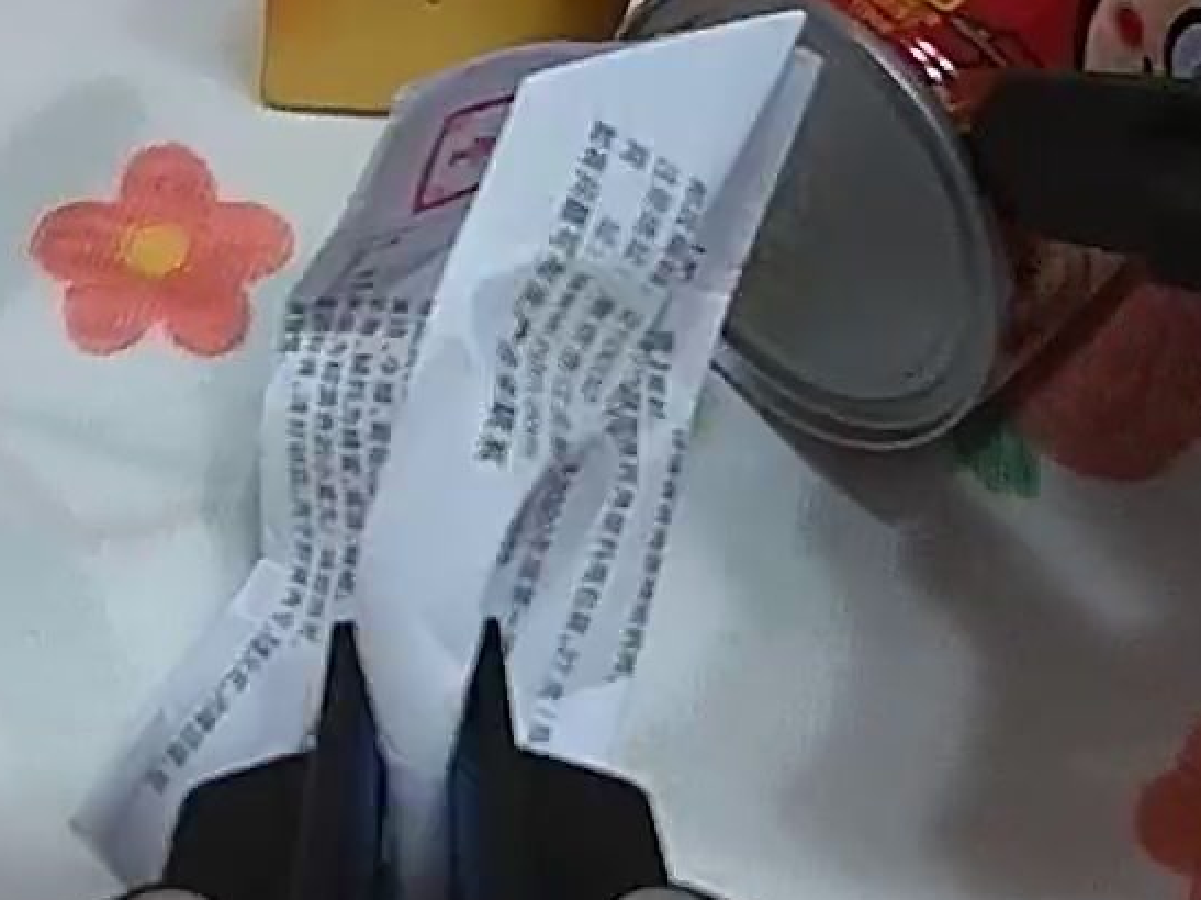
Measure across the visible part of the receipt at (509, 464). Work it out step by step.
Physical size ≈ 4.0 cm
Edge pixels: (273, 368), (667, 529)
Size in pixels = √((667 − 273)² + (529 − 368)²) = 426 px
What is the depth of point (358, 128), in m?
0.20
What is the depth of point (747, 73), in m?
0.11
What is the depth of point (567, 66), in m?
0.11
